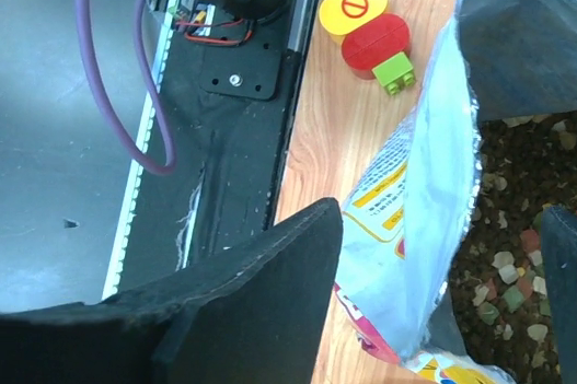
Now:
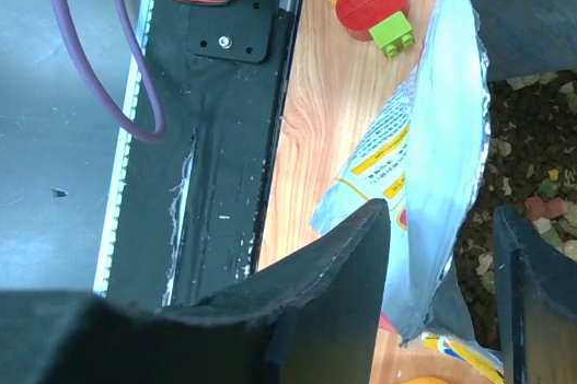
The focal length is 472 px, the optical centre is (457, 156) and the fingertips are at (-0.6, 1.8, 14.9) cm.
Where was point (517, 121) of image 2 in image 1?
[512, 158]
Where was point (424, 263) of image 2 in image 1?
[420, 289]
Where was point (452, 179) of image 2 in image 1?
[446, 212]
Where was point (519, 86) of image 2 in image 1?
[514, 125]
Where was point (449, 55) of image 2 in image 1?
[443, 98]
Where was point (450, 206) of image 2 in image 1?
[444, 236]
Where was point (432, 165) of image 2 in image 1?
[427, 198]
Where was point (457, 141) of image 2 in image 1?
[450, 176]
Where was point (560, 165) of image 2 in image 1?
[553, 199]
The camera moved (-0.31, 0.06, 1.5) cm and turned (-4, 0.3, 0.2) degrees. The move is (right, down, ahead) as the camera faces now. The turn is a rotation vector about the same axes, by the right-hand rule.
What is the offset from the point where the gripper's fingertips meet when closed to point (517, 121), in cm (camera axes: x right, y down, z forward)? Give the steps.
Match in image 1: (512, 158)
Lens distortion: small
Without the rotation = (512, 158) rotated by (4, -0.3, -0.2) degrees = (510, 125)
Parallax in x = 510 − 517 = -7 px, too small to triangulate
Depth by eye ≈ 31.6 cm
Right of the camera = (x − centre x) × depth ÷ focal length = (517 − 457) × 31.6 ÷ 472 = 4.0 cm
Down from the camera = (y − centre y) × depth ÷ focal length = (121 − 156) × 31.6 ÷ 472 = -2.3 cm
Offset = (right, down, depth) − fingertips = (4.0, -2.3, 31.6) − (-0.6, 1.8, 14.9) = (4.6, -4.1, 16.7) cm
Would the fingertips close on that exact spot? no
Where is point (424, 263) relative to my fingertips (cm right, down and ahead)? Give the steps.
Match in image 1: (420, 289)
Lens distortion: small
Without the rotation = (420, 289) rotated by (4, -0.3, -0.2) degrees = (419, 254)
Parallax in y = 254 − 263 = -9 px, too small to triangulate
Depth by eye ≈ 13.9 cm
Right of the camera = (x − centre x) × depth ÷ focal length = (424 − 457) × 13.9 ÷ 472 = -1.0 cm
Down from the camera = (y − centre y) × depth ÷ focal length = (263 − 156) × 13.9 ÷ 472 = 3.2 cm
Offset = (right, down, depth) − fingertips = (-1.0, 3.2, 13.9) − (-0.6, 1.8, 14.9) = (-0.4, 1.4, -1.0) cm
Would the fingertips close on that exact spot? yes
